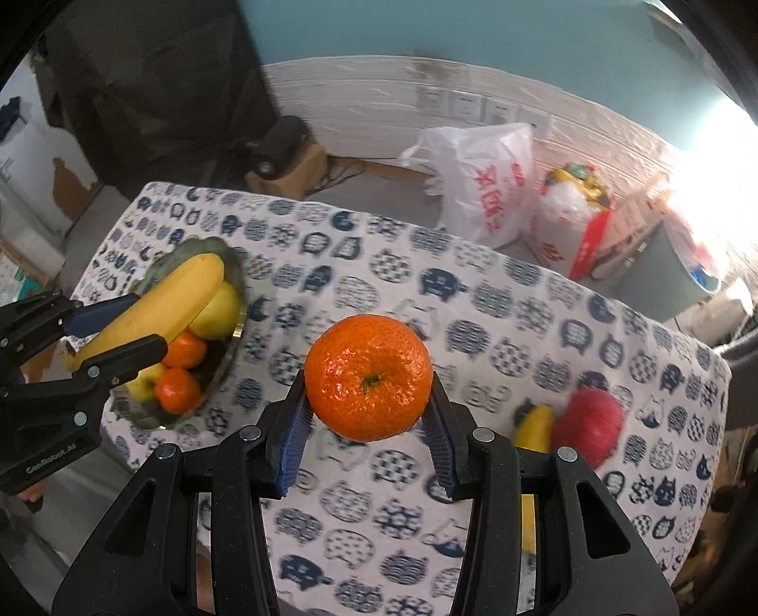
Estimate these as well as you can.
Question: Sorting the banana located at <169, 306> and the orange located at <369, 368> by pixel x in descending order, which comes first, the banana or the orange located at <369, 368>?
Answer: The orange

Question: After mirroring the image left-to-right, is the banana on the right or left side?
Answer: Right

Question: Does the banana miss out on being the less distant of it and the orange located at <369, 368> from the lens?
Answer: Yes

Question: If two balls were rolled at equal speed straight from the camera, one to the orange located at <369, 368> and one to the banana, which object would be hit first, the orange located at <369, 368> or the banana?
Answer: The orange

